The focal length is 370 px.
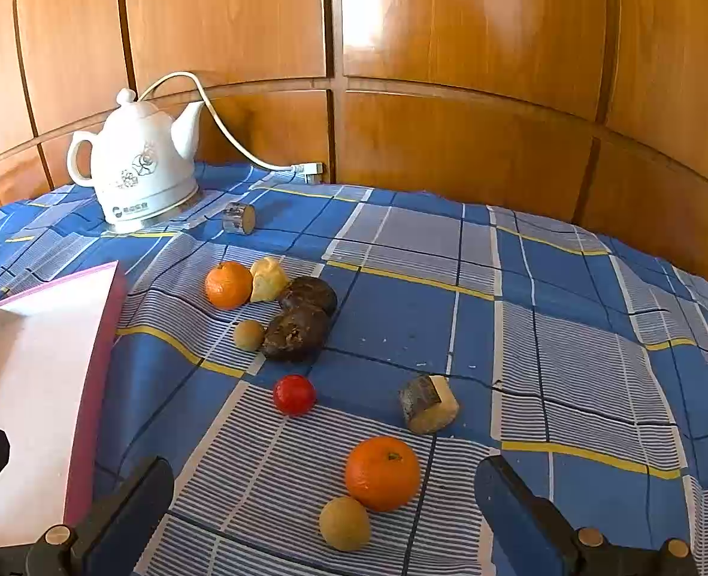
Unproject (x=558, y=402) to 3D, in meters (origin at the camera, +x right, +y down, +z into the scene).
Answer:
(0.154, 0.078, 0.233)

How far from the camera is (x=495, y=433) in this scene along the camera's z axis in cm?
21.3

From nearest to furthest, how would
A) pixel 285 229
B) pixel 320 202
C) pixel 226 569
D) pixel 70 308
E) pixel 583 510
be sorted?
pixel 226 569 < pixel 583 510 < pixel 70 308 < pixel 285 229 < pixel 320 202

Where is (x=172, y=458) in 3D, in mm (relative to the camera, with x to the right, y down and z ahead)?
(-108, 99, 183)

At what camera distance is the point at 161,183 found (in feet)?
1.397

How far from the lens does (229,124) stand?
21.47 inches

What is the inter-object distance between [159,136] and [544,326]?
1.614 ft

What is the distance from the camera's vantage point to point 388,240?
0.404 meters

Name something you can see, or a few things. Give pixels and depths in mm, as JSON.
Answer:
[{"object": "small dark block", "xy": [238, 217], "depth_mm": 385}, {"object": "blue checked cloth", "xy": [571, 313], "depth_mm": 317}, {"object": "small tan fruit", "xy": [344, 523], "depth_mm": 145}, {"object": "wooden wall panels", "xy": [451, 50], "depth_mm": 412}, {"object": "small red fruit", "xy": [293, 394], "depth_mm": 211}]

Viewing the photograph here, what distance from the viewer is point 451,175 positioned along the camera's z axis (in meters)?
0.518

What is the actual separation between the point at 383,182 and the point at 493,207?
0.556ft

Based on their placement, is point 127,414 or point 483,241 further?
point 483,241

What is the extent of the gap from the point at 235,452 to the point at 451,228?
35.2 cm

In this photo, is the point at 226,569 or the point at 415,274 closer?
the point at 226,569

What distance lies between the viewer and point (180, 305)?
284 mm

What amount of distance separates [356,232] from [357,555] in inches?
13.10

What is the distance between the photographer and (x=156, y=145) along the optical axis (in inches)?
15.83

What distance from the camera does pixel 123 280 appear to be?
1.017 feet
